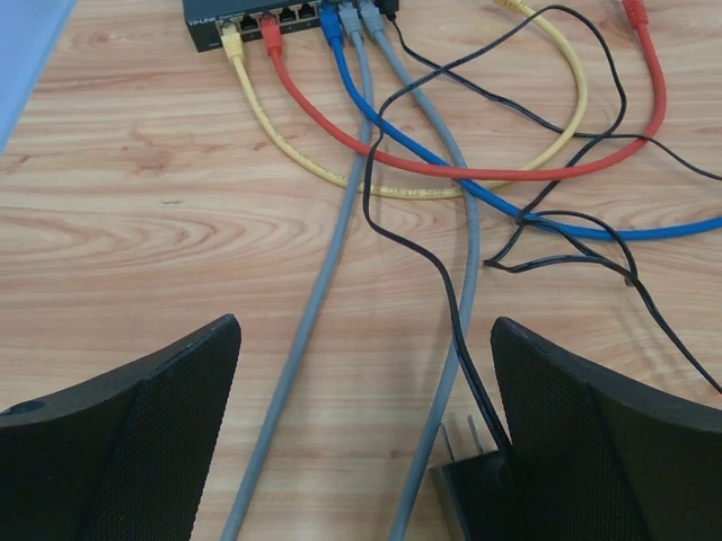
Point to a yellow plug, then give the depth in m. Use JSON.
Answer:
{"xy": [231, 43], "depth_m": 0.309}

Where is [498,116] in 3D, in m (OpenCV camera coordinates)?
(0.085, -0.103, 0.288)

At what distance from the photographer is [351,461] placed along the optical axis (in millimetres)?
197

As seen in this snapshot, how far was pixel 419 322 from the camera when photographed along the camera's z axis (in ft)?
0.742

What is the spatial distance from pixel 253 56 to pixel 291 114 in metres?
0.069

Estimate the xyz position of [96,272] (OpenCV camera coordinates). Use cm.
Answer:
(-15.5, -0.1, 24.8)

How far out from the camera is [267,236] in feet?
0.833

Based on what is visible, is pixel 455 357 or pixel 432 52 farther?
pixel 432 52

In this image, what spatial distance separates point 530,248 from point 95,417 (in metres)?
0.221

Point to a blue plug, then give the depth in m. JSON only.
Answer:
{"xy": [329, 29], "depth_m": 0.315}

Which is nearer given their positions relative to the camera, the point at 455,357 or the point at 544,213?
the point at 455,357

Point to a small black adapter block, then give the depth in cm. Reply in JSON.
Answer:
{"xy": [474, 496], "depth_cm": 12.5}

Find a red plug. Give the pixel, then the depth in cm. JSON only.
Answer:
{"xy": [271, 40], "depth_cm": 31.0}

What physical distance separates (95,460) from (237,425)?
0.144 m

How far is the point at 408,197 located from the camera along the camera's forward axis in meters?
0.261

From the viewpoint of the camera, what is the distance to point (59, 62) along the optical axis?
0.332 meters

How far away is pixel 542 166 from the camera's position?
26.9 cm

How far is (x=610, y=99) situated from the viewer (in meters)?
0.291

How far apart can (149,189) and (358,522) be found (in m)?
0.224

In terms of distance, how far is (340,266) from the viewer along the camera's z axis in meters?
0.243

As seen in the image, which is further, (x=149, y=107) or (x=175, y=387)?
(x=149, y=107)
